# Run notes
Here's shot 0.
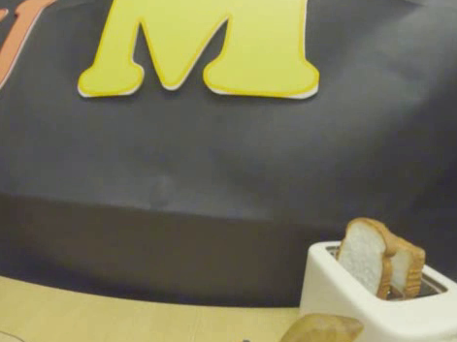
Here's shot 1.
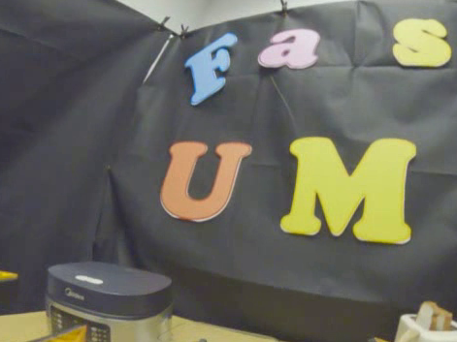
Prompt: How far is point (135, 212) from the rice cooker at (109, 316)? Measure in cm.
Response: 70.3

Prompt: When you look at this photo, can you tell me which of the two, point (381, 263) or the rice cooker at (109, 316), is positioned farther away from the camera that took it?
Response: point (381, 263)

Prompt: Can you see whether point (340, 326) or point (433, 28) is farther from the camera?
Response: point (433, 28)

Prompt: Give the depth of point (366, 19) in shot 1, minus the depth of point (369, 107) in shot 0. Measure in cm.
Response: 59.1

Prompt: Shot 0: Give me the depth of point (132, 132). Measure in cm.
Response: 43.6

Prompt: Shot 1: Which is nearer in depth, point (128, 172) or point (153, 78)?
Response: point (128, 172)

